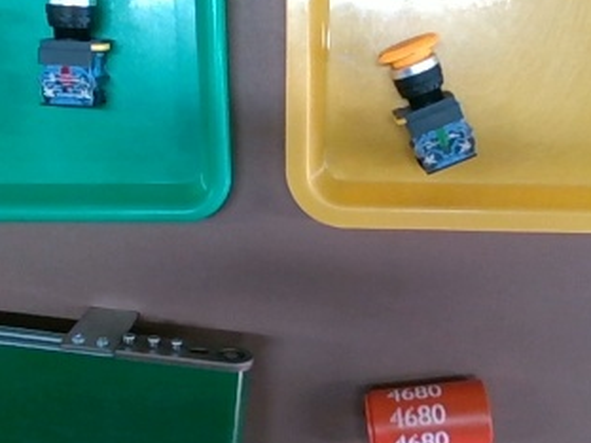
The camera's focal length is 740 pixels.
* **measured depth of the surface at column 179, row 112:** 0.470 metres
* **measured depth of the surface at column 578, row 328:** 0.489 metres
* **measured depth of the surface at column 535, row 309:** 0.488 metres
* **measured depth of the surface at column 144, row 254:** 0.493 metres
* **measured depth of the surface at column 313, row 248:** 0.486 metres
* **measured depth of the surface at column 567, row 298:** 0.484 metres
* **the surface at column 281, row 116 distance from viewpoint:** 0.467 metres
